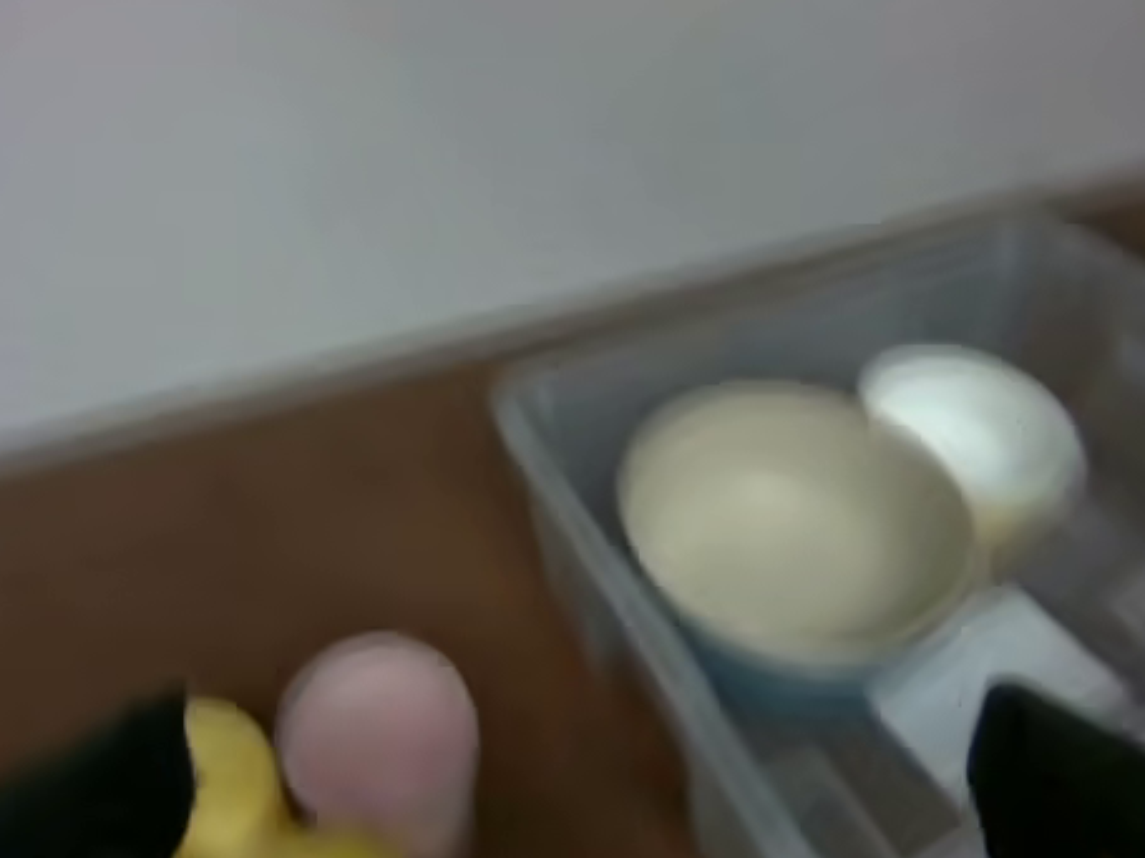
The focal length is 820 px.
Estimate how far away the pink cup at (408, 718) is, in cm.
31.4
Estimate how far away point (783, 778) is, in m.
0.393
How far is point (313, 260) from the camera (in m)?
0.558
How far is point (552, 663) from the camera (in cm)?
44.7
